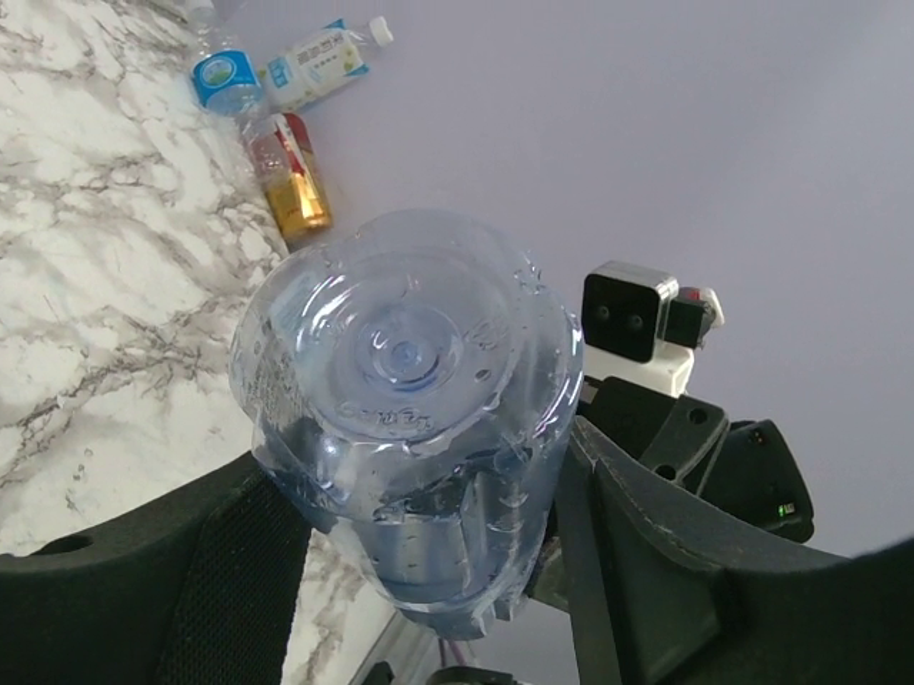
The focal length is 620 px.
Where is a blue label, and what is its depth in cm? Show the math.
Position in the image: (222, 72)
Endpoints: (194, 85), (251, 66)
Size in the image = sqrt((251 - 194)^2 + (85 - 66)^2) = 60 px
Real size ≈ 6.6 cm
Depth = focal length * real size / size in the image = 620 * 6.6 / 60 = 68.2 cm
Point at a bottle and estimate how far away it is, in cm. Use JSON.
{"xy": [407, 350], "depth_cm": 11.3}
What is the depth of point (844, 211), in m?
0.647
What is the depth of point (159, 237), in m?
0.538
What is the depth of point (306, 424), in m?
0.107
